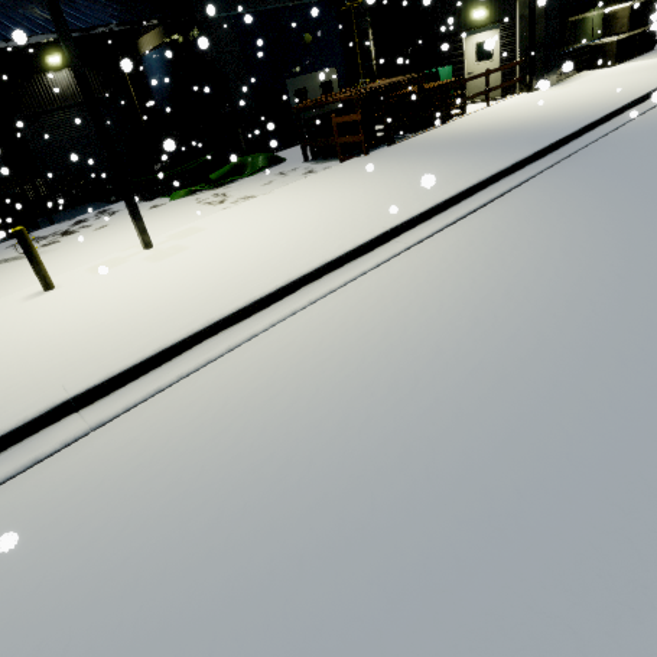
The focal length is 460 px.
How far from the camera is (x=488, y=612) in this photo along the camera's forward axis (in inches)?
94.0

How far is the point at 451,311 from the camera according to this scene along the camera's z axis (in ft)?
16.9

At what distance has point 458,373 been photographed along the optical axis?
13.7ft

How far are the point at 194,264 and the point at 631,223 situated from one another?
6310 mm

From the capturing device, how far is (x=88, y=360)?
5.21 meters

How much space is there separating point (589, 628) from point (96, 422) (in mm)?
4169

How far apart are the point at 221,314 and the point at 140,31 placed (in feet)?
70.7

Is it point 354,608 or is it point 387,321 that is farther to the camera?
point 387,321

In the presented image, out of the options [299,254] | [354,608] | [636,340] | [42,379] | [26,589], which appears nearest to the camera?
[354,608]

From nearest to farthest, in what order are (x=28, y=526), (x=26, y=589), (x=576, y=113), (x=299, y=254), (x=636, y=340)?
(x=26, y=589) → (x=28, y=526) → (x=636, y=340) → (x=299, y=254) → (x=576, y=113)

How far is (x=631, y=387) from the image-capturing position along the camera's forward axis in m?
3.63

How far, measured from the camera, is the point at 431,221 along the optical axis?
7.70 m

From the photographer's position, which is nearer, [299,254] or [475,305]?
[475,305]

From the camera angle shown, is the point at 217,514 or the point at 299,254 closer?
the point at 217,514

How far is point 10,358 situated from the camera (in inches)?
224

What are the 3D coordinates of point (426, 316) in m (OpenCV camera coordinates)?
(1.05, -0.12, 5.13)

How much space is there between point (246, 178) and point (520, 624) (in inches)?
599

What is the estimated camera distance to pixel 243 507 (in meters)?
3.24

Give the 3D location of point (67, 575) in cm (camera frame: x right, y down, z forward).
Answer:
(-177, 167, 298)

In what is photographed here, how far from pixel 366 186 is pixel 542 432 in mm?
7646

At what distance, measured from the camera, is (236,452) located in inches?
148

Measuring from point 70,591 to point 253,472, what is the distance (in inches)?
55.7

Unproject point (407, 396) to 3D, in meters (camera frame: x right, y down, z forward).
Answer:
(0.67, 0.58, 4.01)
